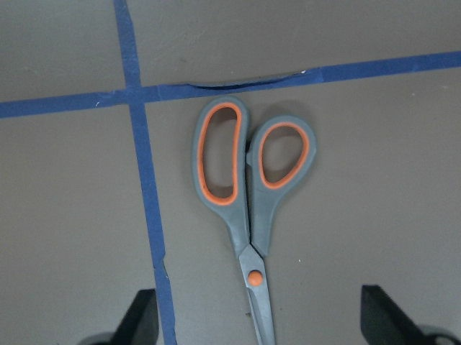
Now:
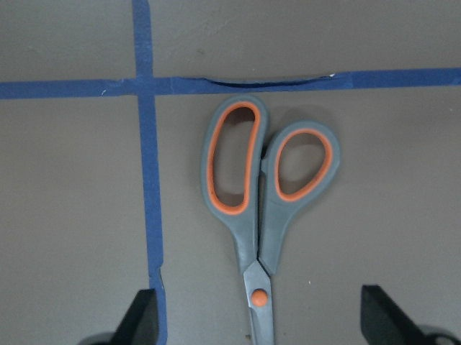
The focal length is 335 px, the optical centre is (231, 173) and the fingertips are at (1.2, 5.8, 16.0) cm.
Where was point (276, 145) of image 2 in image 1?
[258, 139]
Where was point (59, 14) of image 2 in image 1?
[50, 36]
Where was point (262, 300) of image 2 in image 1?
[258, 280]
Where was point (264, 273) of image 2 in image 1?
[257, 255]
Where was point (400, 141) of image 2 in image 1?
[369, 127]
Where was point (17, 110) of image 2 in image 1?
[19, 126]
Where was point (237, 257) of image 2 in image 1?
[232, 243]
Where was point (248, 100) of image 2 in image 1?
[229, 101]
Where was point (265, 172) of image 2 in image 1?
[250, 164]
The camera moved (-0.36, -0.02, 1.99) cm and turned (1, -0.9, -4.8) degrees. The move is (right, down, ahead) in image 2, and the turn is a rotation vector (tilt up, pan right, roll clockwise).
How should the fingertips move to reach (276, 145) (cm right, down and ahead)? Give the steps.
Match in image 1: (258, 139)
Lens distortion: small
With the camera's turn undone = (258, 139) rotated by (-1, 0.9, 4.8) degrees = (266, 147)
Disparity in x = 266 - 276 = -10 px
Pixels from centre = 266 - 231 = 35 px
Depth = (focal length * move right - pixels from centre * move ahead) / disparity = (335 * (-0.36) - 35 * 1.99) / (-10) = (-120.6 - 69.65) / (-10) = -190.25 / (-10) = 19.0 cm
Right of the camera = (x - centre x) * depth / focal length = (276 - 231) * 19.0 / 335 = 2.6 cm
Down from the camera = (y - centre y) * depth / focal length = (145 - 173) * 19.0 / 335 = -1.6 cm
Offset = (right, down, depth) - fingertips = (2.6, -1.6, 19.0) - (1.2, 5.8, 16.0) = (1.4, -7.4, 3.0) cm
Would closing now pinch that exact spot? no
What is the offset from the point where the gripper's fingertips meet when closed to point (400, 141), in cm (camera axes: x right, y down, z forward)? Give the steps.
Match in image 1: (369, 127)
Lens distortion: small
With the camera's turn undone = (369, 127) rotated by (-1, 0.9, 4.8) degrees = (378, 145)
Disparity in x = 378 - 400 = -22 px
Pixels from centre = 378 - 231 = 147 px
Depth = (focal length * move right - pixels from centre * move ahead) / disparity = (335 * (-0.36) - 147 * 1.99) / (-22) = (-120.6 - 292.53) / (-22) = -413.13 / (-22) = 18.8 cm
Right of the camera = (x - centre x) * depth / focal length = (400 - 231) * 18.8 / 335 = 9.5 cm
Down from the camera = (y - centre y) * depth / focal length = (141 - 173) * 18.8 / 335 = -1.8 cm
Offset = (right, down, depth) - fingertips = (9.5, -1.8, 18.8) - (1.2, 5.8, 16.0) = (8.3, -7.6, 2.8) cm
Would closing now pinch that exact spot? no
